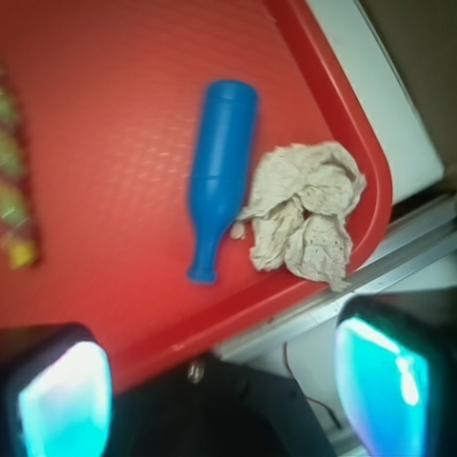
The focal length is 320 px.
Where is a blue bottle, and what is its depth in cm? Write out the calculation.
Pixel: (217, 171)
Opposite edges: (203, 283), (233, 80)
Span in pixels = sqrt((233 - 203)^2 + (283 - 80)^2) = 205 px
Real span ≈ 10.9 cm
Depth = focal length * real span / span in pixels = 320 * 10.9 / 205 = 17.0 cm
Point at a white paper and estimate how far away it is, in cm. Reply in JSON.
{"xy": [305, 212], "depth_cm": 17.2}
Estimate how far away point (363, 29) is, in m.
0.191
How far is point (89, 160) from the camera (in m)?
0.190
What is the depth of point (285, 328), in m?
0.189
